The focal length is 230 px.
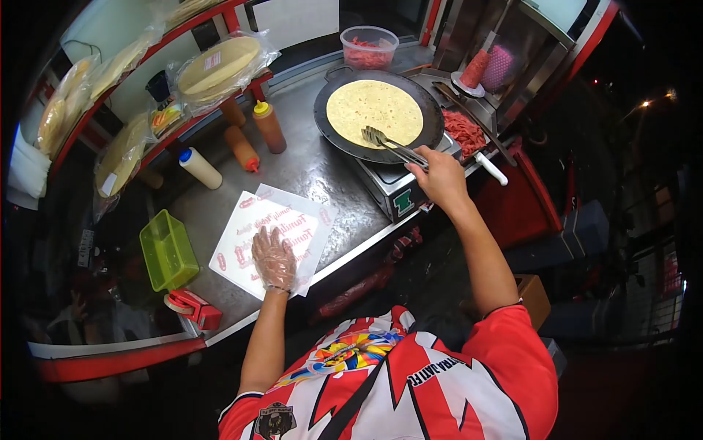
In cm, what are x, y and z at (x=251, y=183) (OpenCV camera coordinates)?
(-30.5, -12.3, 64.6)

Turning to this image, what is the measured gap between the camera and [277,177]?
64.3 cm

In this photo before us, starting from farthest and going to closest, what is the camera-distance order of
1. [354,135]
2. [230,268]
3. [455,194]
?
[230,268] → [354,135] → [455,194]

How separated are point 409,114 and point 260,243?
52.0 centimetres

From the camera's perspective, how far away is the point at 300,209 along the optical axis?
0.615 meters

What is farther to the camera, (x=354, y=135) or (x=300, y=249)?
(x=300, y=249)

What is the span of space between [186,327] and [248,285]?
265mm

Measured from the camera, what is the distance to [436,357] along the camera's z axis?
0.249 meters

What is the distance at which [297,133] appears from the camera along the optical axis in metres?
0.702

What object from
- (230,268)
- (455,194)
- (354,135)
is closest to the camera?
(455,194)

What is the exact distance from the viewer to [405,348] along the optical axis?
29.5 cm

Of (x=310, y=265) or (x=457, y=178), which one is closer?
(x=457, y=178)

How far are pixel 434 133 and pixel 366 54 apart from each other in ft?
1.443

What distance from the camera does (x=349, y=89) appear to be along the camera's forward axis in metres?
0.540

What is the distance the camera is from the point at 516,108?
22.02 inches

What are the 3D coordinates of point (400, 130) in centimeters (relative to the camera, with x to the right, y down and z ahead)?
(12.7, -22.6, 51.3)

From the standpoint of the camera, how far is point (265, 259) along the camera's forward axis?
519 mm

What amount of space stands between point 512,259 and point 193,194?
158.7cm

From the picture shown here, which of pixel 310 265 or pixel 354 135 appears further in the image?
pixel 310 265

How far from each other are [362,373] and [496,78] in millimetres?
967

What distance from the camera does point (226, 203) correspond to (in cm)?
63.1

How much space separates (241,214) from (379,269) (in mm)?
673

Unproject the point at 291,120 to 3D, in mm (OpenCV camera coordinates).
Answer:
(-206, -364, 722)
